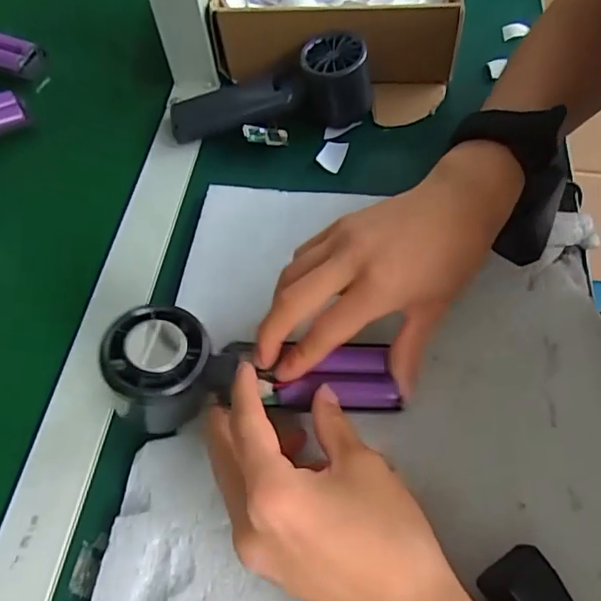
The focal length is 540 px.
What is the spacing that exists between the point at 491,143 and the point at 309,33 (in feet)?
0.681

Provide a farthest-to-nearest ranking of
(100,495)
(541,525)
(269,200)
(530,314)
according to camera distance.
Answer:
1. (269,200)
2. (530,314)
3. (100,495)
4. (541,525)

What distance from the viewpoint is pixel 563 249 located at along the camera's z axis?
0.372 meters

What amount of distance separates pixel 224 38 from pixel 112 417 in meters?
0.317

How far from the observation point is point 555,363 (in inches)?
12.88

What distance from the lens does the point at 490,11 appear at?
125.7cm

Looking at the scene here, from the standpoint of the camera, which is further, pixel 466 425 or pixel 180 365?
pixel 466 425

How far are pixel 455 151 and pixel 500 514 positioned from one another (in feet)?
0.669

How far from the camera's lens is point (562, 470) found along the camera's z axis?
0.297 metres

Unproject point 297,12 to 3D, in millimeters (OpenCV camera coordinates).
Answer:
(-2, -225, 415)

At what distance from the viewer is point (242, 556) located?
23.3cm

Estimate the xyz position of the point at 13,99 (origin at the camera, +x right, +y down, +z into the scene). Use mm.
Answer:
(-242, -171, 464)

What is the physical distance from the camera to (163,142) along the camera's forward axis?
0.455 metres

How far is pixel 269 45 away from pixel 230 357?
0.281m

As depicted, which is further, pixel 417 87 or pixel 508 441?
pixel 417 87

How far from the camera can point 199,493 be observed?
0.304m

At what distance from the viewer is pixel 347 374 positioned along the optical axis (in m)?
0.313

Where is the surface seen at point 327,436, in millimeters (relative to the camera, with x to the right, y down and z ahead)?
(13, 65, 267)

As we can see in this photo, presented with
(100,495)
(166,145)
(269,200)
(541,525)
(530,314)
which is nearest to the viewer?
(541,525)

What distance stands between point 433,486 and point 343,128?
28.3cm

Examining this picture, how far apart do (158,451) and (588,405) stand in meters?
0.248

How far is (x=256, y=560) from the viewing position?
23.1cm
